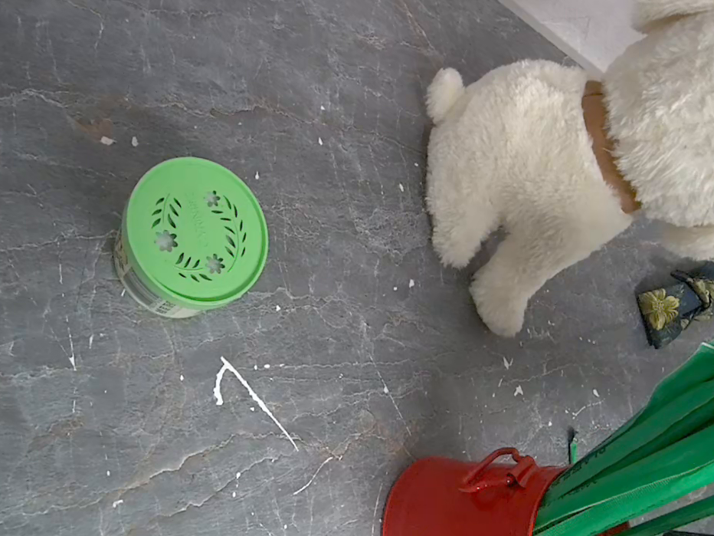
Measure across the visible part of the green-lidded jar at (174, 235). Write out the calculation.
True span ≈ 6.7 cm
Endpoints: (121, 221), (265, 259)
Span in the image = √((265 - 121)² + (259 - 221)²) = 149 px
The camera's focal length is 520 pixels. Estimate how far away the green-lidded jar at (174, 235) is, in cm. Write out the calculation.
Depth = focal length · true span / span in the image = 520 · 6.7 / 149 = 23.4 cm
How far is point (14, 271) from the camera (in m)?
0.241
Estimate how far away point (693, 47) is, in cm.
27.6
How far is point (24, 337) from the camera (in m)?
0.239
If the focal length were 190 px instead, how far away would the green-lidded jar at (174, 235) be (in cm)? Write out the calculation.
Depth = focal length · true span / span in the image = 190 · 6.7 / 149 = 8.5 cm
